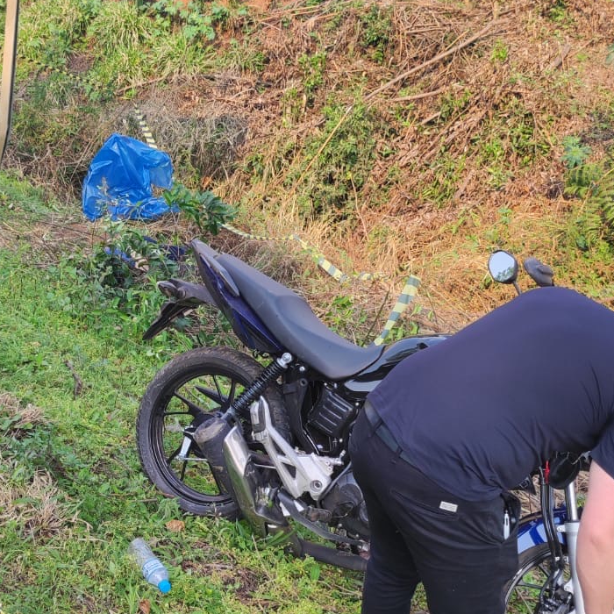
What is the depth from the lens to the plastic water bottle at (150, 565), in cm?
336.7
